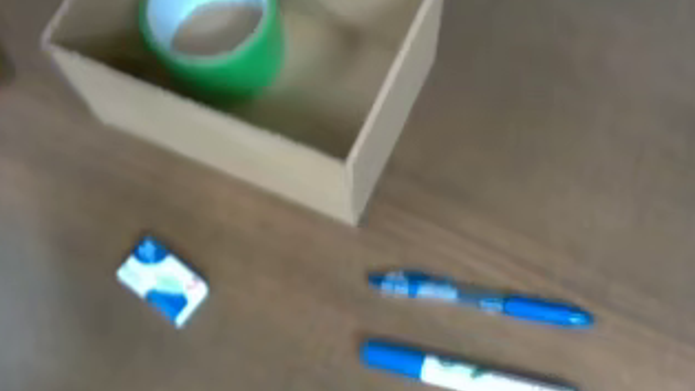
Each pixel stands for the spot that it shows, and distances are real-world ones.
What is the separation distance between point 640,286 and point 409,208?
0.516ft

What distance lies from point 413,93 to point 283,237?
0.425ft

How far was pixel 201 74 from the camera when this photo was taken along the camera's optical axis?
46.5 cm

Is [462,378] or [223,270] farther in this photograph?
[223,270]

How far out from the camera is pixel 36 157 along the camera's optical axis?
502 mm

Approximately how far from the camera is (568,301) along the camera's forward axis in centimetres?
45.1

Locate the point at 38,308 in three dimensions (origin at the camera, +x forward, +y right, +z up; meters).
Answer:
(0.464, -0.201, -0.074)

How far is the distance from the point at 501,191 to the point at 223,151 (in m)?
0.18

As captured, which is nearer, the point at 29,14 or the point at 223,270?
the point at 223,270

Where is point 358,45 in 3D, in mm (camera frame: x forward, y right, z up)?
(520, 8, 105)

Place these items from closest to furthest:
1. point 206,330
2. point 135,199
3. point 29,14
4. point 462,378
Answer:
point 462,378 → point 206,330 → point 135,199 → point 29,14

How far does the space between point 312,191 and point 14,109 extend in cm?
23.2

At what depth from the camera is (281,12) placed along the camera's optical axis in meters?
0.53

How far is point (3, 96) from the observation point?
520 mm

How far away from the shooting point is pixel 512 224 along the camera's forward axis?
471 millimetres

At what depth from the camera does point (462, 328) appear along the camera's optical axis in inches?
17.64

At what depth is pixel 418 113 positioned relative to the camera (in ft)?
1.64

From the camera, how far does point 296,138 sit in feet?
1.63

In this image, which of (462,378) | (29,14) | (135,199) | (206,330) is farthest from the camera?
(29,14)

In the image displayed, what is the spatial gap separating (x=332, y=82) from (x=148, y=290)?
0.620ft

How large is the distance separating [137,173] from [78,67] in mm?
98

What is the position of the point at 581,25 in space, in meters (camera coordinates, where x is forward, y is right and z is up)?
(0.521, 0.167, 0.120)
